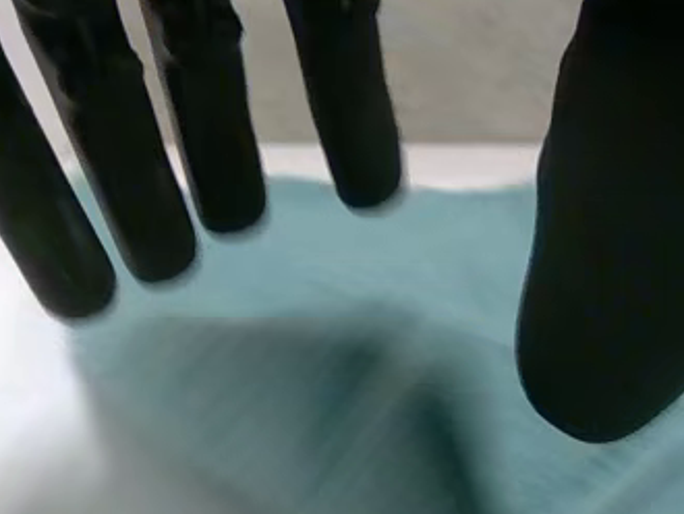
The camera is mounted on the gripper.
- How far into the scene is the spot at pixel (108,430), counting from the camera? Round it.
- 22cm
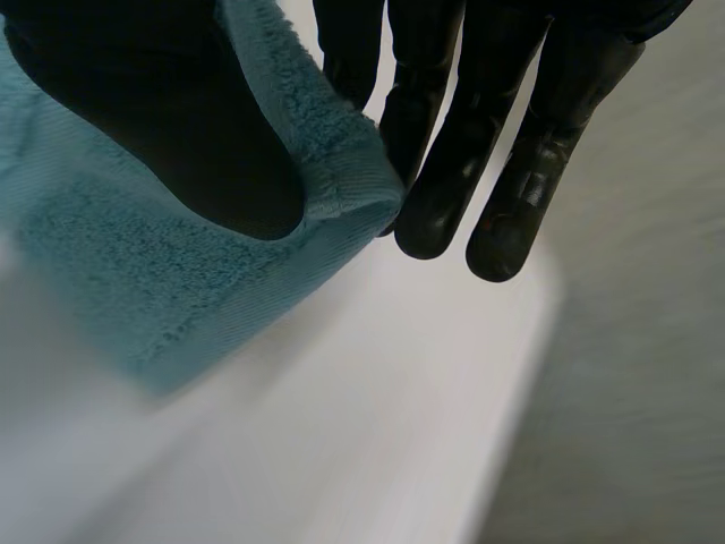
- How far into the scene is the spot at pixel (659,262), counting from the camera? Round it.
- 58cm
